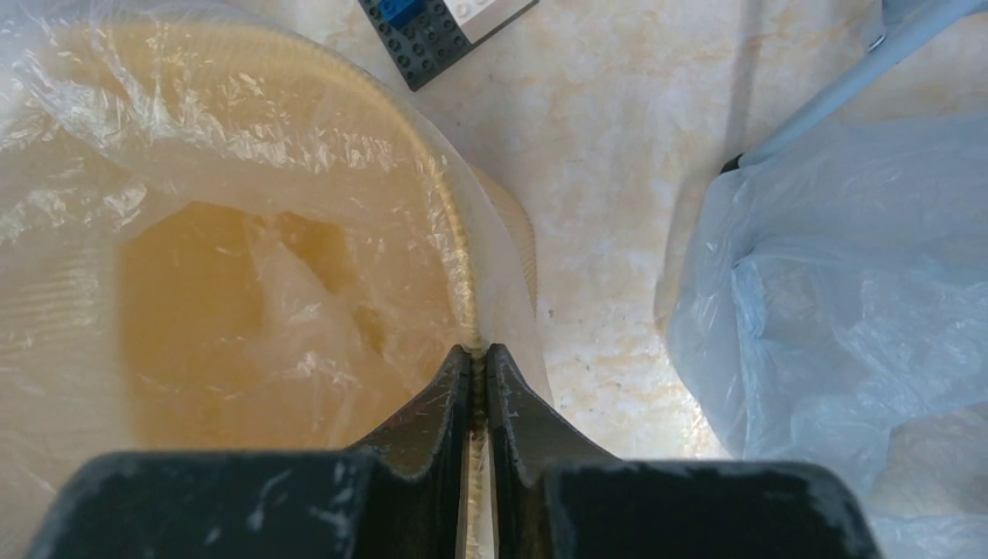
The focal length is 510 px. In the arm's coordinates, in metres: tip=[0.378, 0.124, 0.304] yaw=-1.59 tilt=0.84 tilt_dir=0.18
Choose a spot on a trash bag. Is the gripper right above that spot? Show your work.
Trash bag: pixel (825, 396)
Going straight down, the gripper lands at: (558, 289)
Gap right in the picture ≈ 0.171 m
Gap up in the picture ≈ -0.056 m
Picture right, in the arm's axes = (cos(yaw), sin(yaw)) = (cos(-1.59), sin(-1.59)) = (-0.019, -1.000)
Picture up, in the arm's axes = (-sin(yaw), cos(yaw)) = (1.000, -0.019)
Move = gap right × picture right + gap up × picture up = 0.171 × (-0.019, -1.000) + (-0.056) × (1.000, -0.019) = (-0.059, -0.170) m
Target = tip + move = (0.378, 0.124) + (-0.059, -0.170) = (0.319, -0.046) m
Distance to move = √((-0.059)² + (-0.170)²) = 0.180 m
Lined up (within 0.02 m)? 0.180 ≥ 0.02, so no
